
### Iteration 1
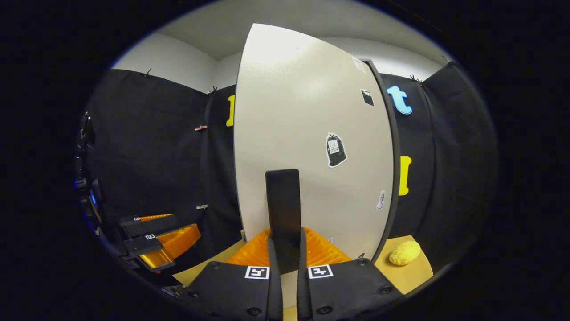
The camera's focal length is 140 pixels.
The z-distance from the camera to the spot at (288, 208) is 12 cm.
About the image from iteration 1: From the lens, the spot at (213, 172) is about 73 cm away.
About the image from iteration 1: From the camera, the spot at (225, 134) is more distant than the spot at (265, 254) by 63 cm.

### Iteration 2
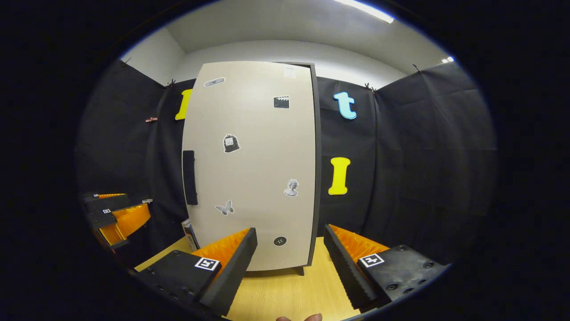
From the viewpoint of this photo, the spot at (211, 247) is 8 cm away.
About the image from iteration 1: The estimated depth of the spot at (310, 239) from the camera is 11 cm.
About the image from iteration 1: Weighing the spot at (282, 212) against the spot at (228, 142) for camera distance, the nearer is the spot at (282, 212).
